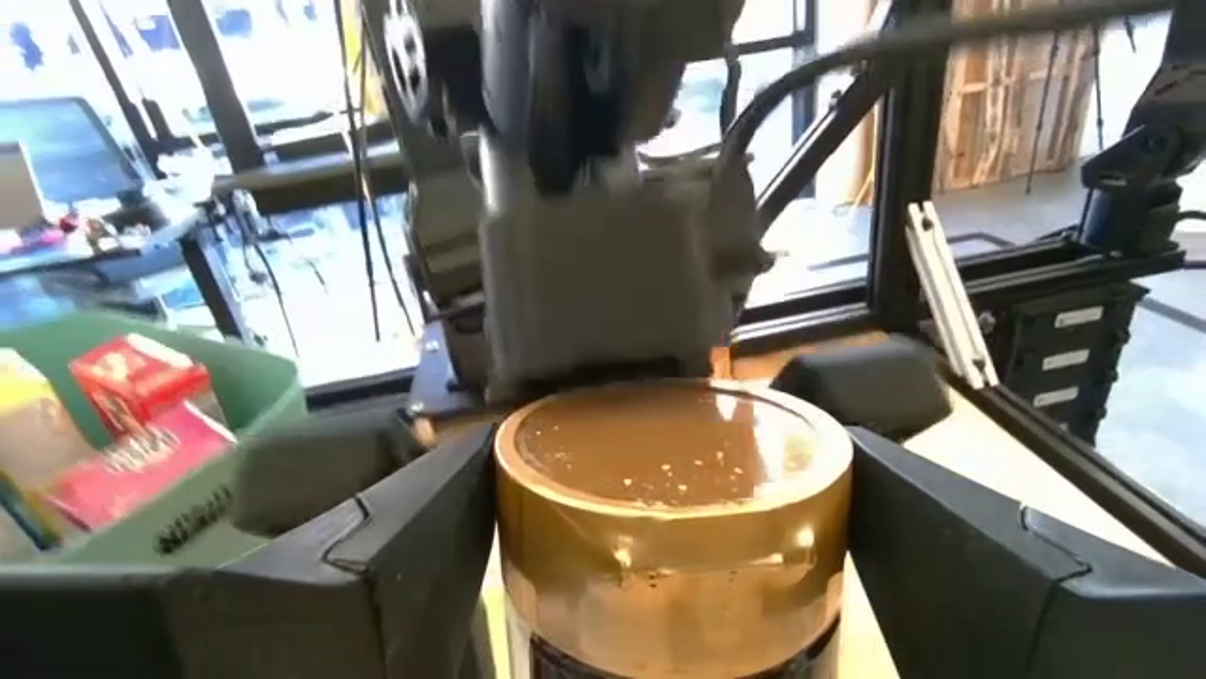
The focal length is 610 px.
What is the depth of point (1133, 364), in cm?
177.7
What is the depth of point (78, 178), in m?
2.566
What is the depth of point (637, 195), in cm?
12.0
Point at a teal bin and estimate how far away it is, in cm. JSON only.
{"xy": [257, 385], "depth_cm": 37.6}
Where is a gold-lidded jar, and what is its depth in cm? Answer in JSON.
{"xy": [675, 478], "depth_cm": 8.5}
